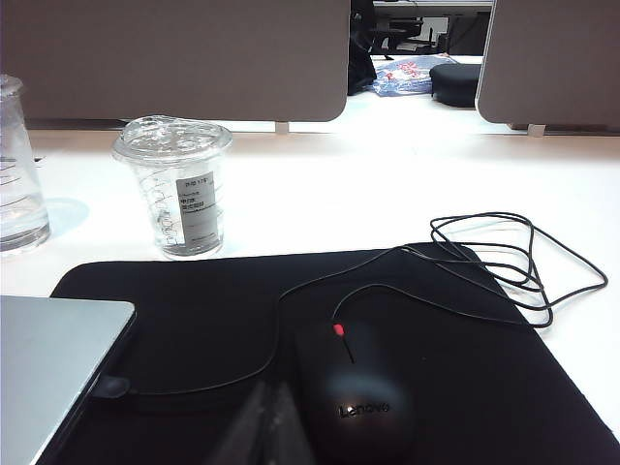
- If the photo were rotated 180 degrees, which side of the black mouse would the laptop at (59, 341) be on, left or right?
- right
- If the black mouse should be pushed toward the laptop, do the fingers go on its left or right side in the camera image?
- right
